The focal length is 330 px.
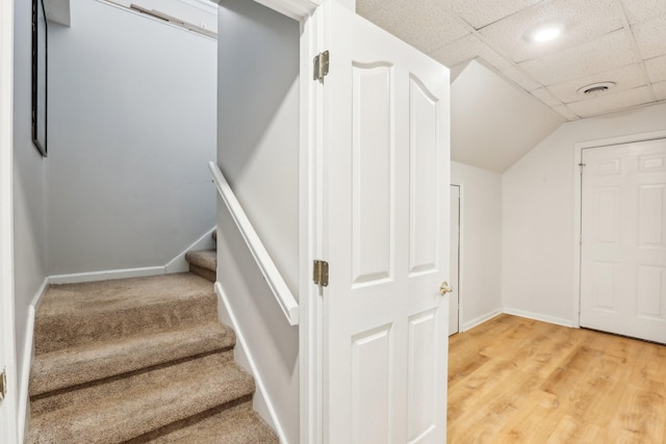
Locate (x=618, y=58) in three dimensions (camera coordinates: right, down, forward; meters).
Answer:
(2.01, -1.15, 2.33)

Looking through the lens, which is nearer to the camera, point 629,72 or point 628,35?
point 628,35

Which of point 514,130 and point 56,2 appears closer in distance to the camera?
point 56,2

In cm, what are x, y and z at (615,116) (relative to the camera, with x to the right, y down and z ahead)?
(297, -111, 349)

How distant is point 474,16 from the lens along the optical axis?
1.87 metres

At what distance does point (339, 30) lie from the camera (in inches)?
48.9

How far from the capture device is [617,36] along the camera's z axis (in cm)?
206

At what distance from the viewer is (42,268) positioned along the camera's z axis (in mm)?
2209

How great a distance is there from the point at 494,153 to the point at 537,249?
1.34 meters

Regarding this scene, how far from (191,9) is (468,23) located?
8.05 feet

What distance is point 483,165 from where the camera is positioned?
3.88 meters

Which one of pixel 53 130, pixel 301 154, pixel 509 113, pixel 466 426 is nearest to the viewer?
pixel 301 154

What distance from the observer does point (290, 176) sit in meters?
1.44

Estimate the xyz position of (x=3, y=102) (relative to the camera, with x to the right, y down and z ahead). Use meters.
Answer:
(-0.73, -0.26, 0.73)

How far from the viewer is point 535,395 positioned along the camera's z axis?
2354 mm

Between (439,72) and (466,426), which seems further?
(466,426)

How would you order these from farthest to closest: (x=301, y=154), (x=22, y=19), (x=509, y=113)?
(x=509, y=113)
(x=22, y=19)
(x=301, y=154)

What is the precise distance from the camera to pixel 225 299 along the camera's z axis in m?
2.03

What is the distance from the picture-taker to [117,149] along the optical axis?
278cm

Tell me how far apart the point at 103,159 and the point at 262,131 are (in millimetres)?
1879

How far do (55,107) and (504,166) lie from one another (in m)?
4.56

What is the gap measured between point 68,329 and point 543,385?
3121mm

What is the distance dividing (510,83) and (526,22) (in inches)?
35.4
